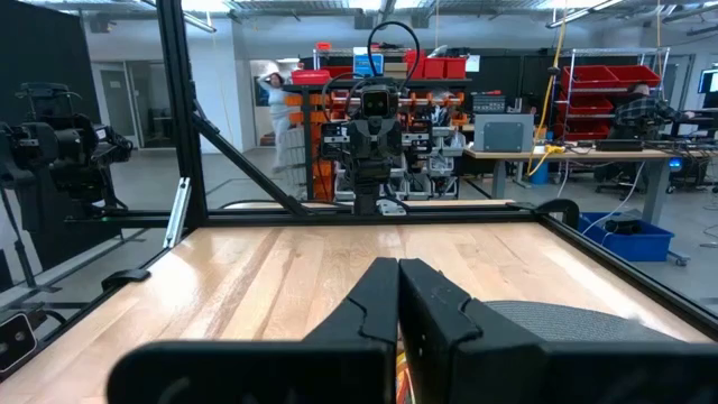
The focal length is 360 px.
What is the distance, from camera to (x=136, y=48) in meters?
4.532

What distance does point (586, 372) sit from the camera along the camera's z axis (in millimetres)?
37

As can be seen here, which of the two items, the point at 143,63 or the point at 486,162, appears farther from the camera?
the point at 143,63

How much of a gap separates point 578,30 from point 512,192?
254.2 cm

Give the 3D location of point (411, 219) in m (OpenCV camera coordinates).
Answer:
(0.101, 0.032, 0.755)

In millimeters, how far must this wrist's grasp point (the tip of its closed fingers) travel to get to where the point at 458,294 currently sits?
33

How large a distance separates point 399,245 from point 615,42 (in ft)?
17.516

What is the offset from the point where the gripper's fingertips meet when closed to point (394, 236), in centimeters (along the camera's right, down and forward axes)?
(5.1, 4.3, 58.6)

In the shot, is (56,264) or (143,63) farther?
(143,63)

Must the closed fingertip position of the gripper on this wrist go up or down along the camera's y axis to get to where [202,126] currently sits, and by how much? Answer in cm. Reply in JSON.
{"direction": "up", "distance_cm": 17.1}

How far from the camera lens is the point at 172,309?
461 mm

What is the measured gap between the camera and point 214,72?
4.512 metres

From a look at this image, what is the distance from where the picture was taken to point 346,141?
612mm

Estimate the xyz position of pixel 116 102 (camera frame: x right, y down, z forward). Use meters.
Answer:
(-3.102, -1.278, 4.583)

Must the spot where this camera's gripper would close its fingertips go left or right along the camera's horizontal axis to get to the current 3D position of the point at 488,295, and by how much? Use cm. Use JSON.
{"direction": "right", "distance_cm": 15.7}

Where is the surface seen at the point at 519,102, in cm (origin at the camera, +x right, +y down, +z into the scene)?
(191.6, -122.6, 441.9)

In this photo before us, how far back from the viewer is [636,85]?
11.478ft

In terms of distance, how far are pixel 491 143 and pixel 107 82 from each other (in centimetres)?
473.4

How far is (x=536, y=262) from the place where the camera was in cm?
57.8

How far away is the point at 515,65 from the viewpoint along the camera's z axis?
14.589 feet

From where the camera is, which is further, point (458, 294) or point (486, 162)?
point (486, 162)

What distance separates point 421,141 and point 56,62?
2.244 m

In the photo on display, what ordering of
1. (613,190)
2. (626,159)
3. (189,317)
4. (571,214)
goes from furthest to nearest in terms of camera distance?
(613,190), (626,159), (571,214), (189,317)

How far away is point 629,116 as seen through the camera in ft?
10.148

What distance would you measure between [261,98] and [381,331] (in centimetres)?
493.2

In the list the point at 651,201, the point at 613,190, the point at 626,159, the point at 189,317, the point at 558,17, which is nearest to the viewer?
the point at 189,317

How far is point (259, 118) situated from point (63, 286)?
9.695ft
